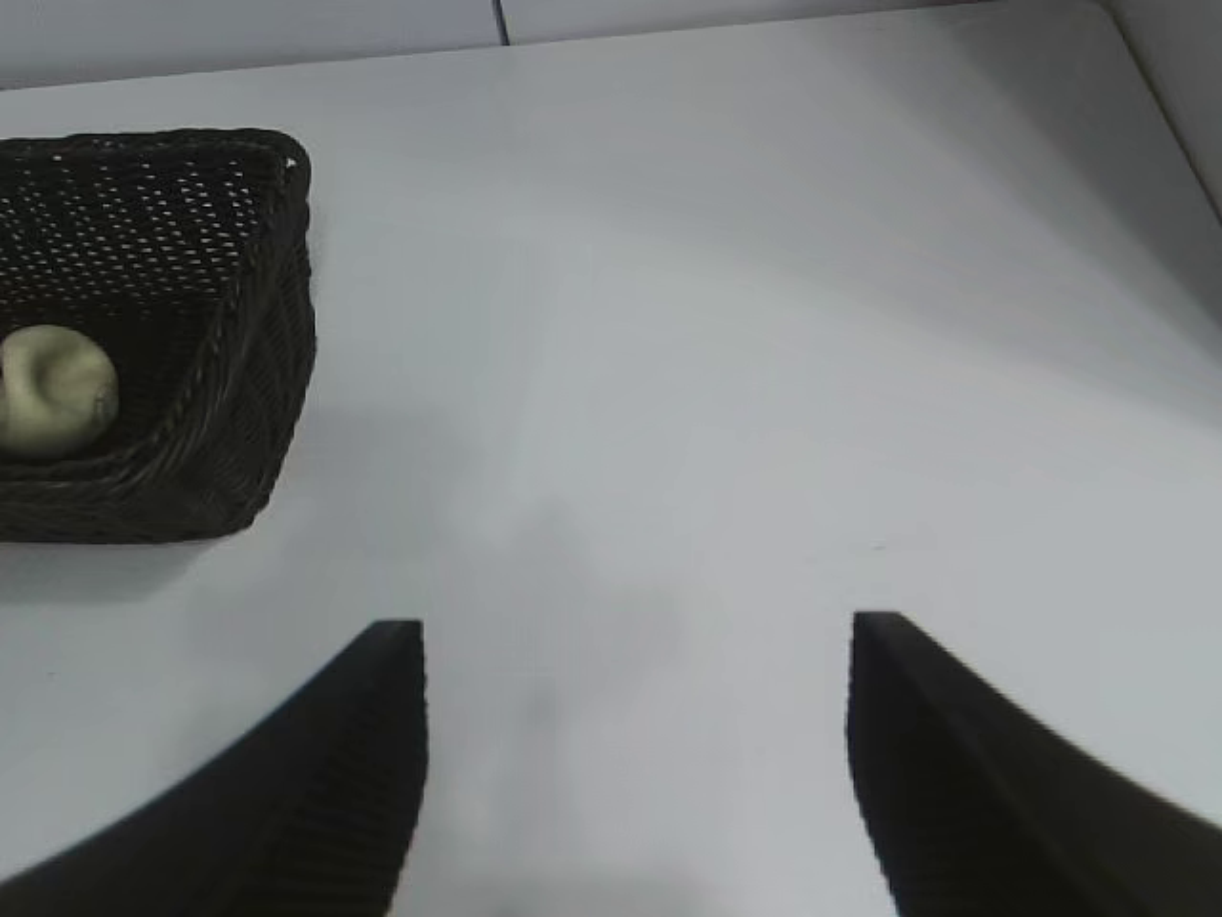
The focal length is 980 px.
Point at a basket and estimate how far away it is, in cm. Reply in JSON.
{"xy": [155, 243], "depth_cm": 46.5}
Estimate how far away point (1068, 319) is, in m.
0.449
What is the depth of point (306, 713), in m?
0.095
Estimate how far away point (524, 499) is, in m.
0.408
